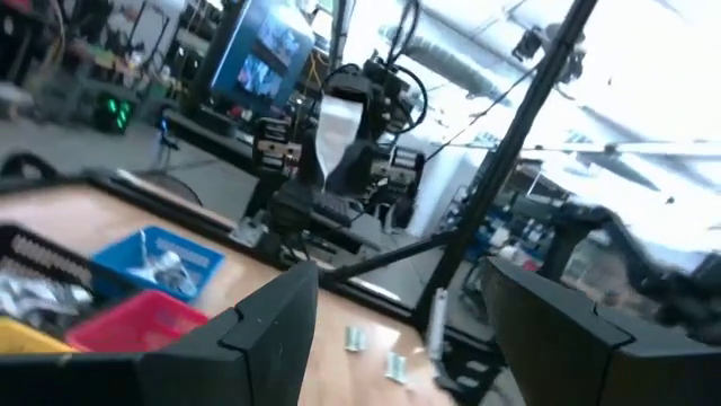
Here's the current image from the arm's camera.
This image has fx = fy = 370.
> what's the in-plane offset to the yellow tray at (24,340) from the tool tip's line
left: 9.7 inches and down: 4.6 inches
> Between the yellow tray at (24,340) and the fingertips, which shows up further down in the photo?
the yellow tray at (24,340)
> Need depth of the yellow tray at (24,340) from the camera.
9.9 inches
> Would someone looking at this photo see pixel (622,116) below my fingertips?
no
